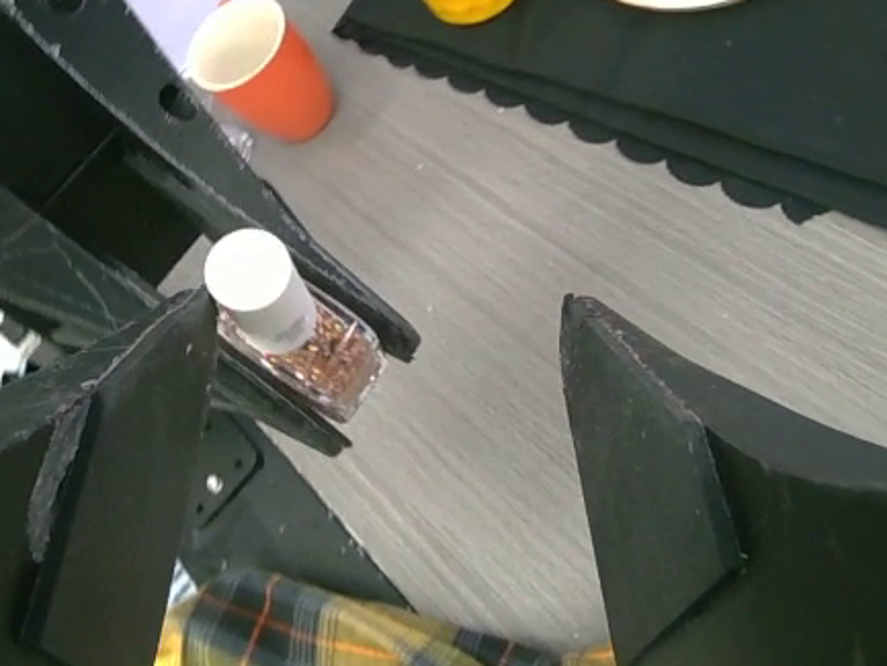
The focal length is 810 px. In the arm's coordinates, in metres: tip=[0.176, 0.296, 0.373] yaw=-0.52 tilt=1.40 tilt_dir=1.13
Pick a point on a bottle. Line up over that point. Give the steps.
Bottle: at (283, 322)
Where the gripper would land: (659, 544)
Error right in the picture ~ -0.018 m
Error up in the picture ~ 0.000 m
Picture right, in the arm's axes = (cos(yaw), sin(yaw)) = (cos(-0.52), sin(-0.52)) = (0.868, -0.497)
Picture up, in the arm's axes = (-sin(yaw), cos(yaw)) = (0.497, 0.868)
Move = error right * picture right + error up * picture up = -0.018 * (0.868, -0.497) + 0.000 * (0.497, 0.868) = (-0.016, 0.009) m
Goal = tip + move = (0.176, 0.296) + (-0.016, 0.009) = (0.160, 0.305) m
Length of the move = sqrt((-0.016)**2 + 0.009**2) = 0.018 m
Lined up to begin with (within 0.02 m)? 0.018 < 0.02, so yes
